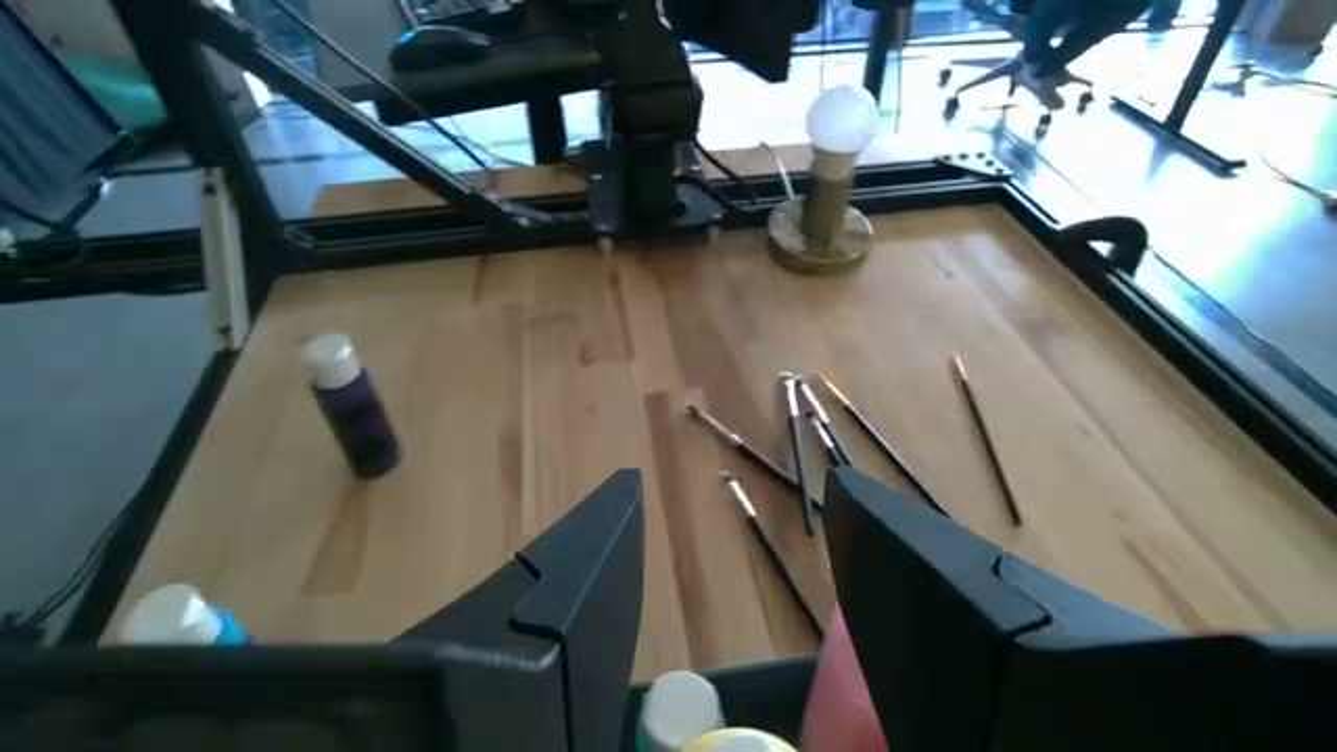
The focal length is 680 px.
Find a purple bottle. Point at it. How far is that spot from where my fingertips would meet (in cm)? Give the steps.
Where the fingertips would meet: pixel (748, 490), depth ≈ 10.9 cm
Purple bottle: pixel (341, 379), depth ≈ 39.6 cm
Ahead = object depth − fingertip depth = 39.6 − 10.9 = 28.7 cm
Right of the fingertips ≈ -21.1 cm
Down from the fingertips ≈ -1.6 cm
Distance = √(ahead² + right² + down²) = √(28.7² + (-21.1)² + (-1.6)²) = 35.7 cm
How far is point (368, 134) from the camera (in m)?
0.560
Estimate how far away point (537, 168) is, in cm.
78.2
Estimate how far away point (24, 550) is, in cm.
40.4
